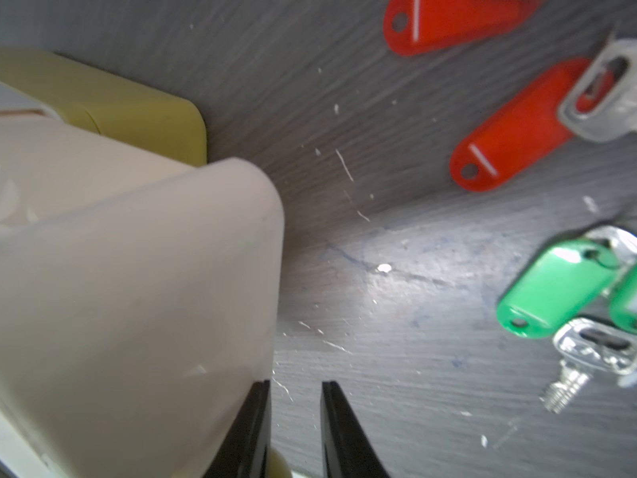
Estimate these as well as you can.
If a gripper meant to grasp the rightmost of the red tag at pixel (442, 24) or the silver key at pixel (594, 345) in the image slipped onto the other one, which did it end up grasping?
the red tag

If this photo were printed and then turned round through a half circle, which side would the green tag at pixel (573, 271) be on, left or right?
left

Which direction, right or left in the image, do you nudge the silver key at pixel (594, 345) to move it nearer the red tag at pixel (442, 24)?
left

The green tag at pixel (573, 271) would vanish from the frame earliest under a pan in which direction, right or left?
left

